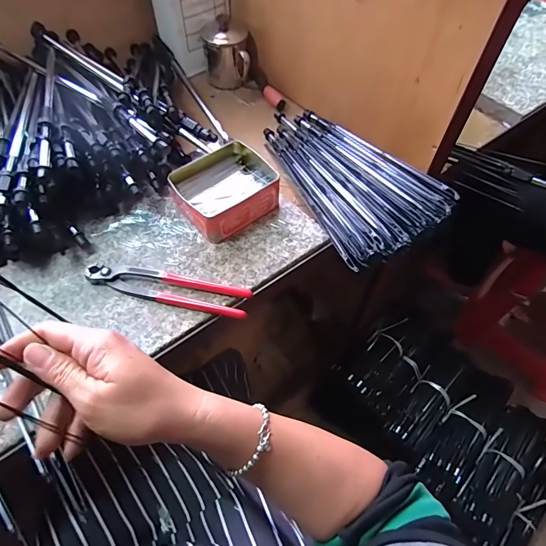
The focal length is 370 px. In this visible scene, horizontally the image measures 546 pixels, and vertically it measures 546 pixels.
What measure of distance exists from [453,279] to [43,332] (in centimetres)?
116.3

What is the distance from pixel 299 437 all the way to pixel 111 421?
0.135m

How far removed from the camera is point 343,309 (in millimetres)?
1050

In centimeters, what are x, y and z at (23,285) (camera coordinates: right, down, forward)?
(-31.0, 1.8, 46.7)

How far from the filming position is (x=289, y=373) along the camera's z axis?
1127 millimetres

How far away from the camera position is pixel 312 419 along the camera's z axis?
1064 millimetres

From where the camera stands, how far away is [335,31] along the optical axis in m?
0.583

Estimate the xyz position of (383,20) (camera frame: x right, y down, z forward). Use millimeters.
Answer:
(142, -321, 515)

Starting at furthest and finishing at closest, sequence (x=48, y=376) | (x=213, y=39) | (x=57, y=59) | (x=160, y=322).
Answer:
1. (x=213, y=39)
2. (x=57, y=59)
3. (x=160, y=322)
4. (x=48, y=376)

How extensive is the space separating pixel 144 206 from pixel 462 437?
902mm

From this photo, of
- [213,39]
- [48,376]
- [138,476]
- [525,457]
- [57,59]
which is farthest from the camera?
[525,457]

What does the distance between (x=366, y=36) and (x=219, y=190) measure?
294mm

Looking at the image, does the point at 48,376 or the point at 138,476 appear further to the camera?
the point at 138,476

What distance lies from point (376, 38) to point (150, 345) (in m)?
0.498

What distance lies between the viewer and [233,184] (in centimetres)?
52.5

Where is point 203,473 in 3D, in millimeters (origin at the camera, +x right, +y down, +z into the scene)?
(-94, 269, 476)

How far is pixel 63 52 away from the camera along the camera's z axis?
24.21 inches

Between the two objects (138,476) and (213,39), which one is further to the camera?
(213,39)

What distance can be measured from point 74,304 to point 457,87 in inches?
20.90

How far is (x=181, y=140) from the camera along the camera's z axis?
2.037 ft

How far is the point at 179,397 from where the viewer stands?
24.4 cm

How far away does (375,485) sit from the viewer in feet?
0.893

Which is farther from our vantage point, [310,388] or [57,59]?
[310,388]
